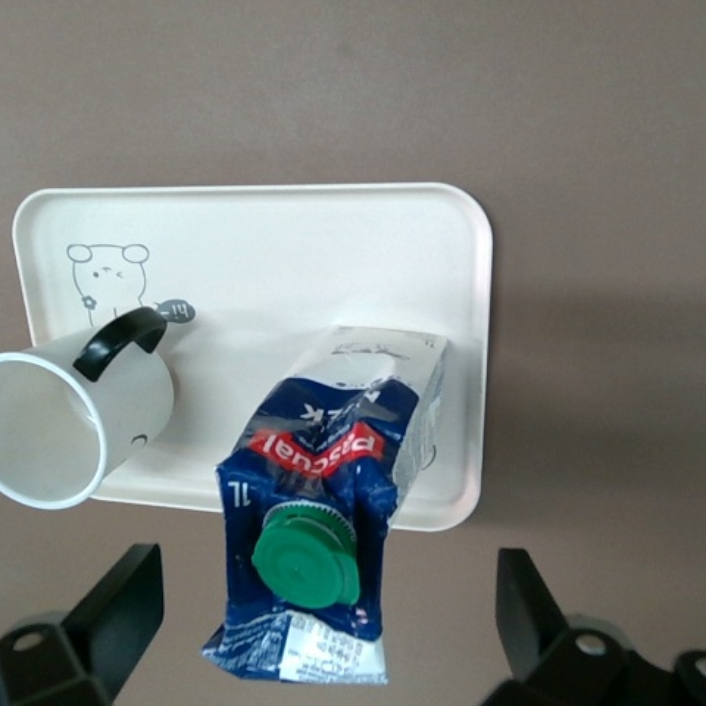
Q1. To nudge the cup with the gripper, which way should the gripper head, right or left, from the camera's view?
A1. left

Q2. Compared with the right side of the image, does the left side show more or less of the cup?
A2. more

